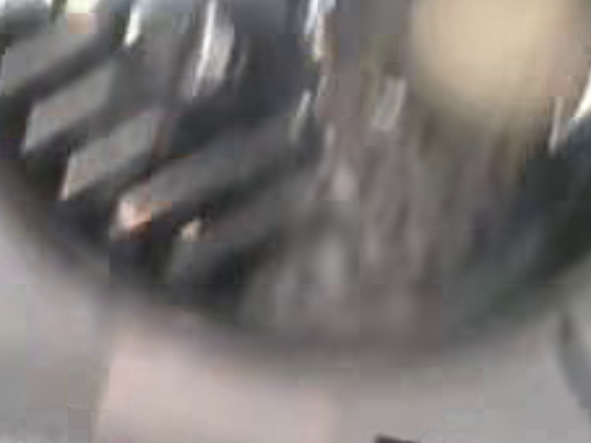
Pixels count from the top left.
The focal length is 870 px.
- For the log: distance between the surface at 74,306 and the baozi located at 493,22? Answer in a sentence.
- Between the surface at 74,306 and the baozi located at 493,22, the distance is 10.3 inches.
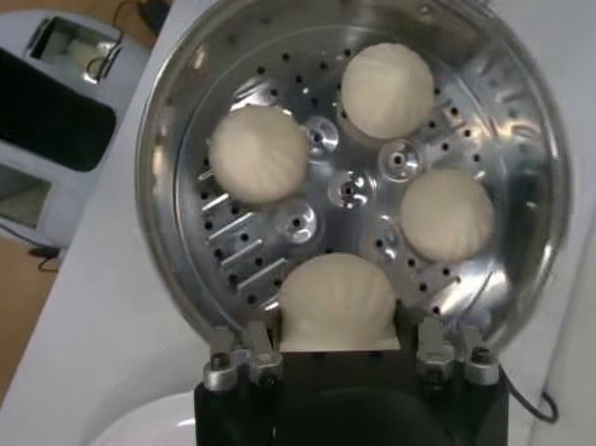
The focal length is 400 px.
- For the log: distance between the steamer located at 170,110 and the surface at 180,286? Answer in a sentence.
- Between the steamer located at 170,110 and the surface at 180,286, the distance is 4.6 inches.
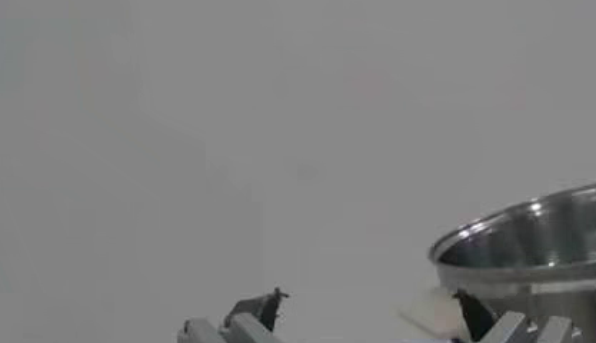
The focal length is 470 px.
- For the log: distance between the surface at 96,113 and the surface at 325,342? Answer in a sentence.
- Between the surface at 96,113 and the surface at 325,342, the distance is 17.5 inches.
